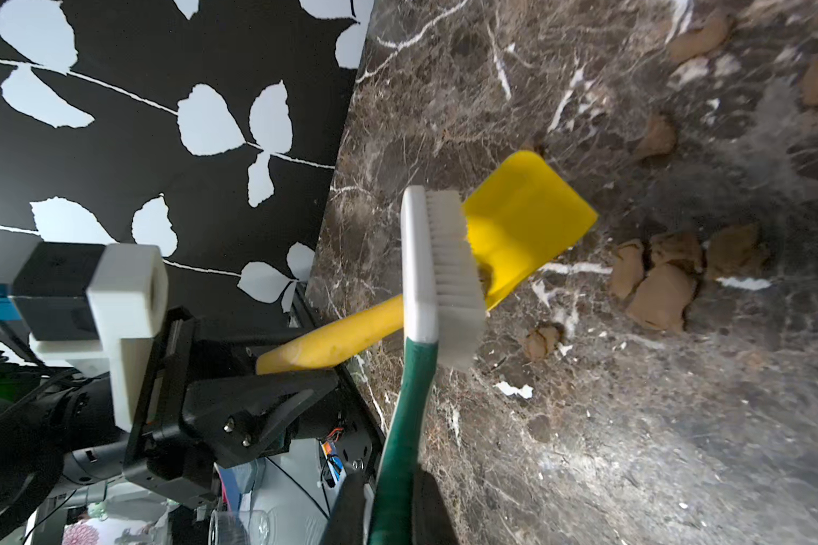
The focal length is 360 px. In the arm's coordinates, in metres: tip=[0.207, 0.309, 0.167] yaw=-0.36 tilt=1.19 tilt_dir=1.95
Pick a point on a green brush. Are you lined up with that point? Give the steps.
Green brush: pixel (446, 308)
Going straight down, the gripper lands at: (670, 449)
Error right in the image ≈ -0.002 m
Error up in the image ≈ 0.047 m
Image right, in the arm's axes = (cos(yaw), sin(yaw)) = (cos(-0.36), sin(-0.36)) = (0.936, -0.352)
Image up, in the arm's axes = (-sin(yaw), cos(yaw)) = (0.352, 0.936)
Move = error right * image right + error up * image up = -0.002 * (0.936, -0.352) + 0.047 * (0.352, 0.936) = (0.015, 0.045) m
New position = tip + move = (0.207, 0.309) + (0.015, 0.045) = (0.222, 0.354) m
Distance to move = sqrt(0.015^2 + 0.045^2) = 0.047 m
Lined up (within 0.02 m)? 0.047 >= 0.02, so no
